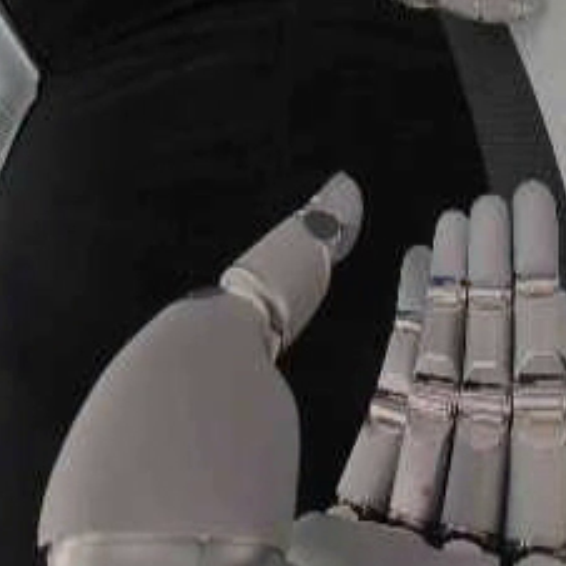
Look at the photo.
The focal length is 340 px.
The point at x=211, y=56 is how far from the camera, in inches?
Its depth is about 44.1 inches.
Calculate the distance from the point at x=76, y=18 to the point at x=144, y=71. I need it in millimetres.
Close to 514 millimetres.
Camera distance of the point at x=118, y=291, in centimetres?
Roughly 82.9 centimetres from the viewpoint.
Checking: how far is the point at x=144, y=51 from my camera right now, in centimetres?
Roughly 124.0 centimetres.
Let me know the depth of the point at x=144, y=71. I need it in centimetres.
Approximately 118.2 centimetres.
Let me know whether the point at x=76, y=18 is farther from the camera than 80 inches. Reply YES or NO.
NO
